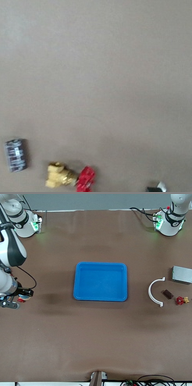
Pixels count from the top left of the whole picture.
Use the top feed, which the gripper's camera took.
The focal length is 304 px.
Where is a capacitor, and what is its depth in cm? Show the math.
Pixel: (15, 155)
Endpoints: (14, 139), (18, 171)
Size in the image = sqrt((18 - 14)**2 + (171 - 139)**2) = 32 px
Physical size ~ 5.0 cm
Depth = focal length * physical size / size in the image = 304 * 5.0 / 32 = 47.5 cm
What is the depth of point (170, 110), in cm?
46.4
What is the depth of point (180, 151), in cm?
46.7
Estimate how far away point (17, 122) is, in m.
0.495
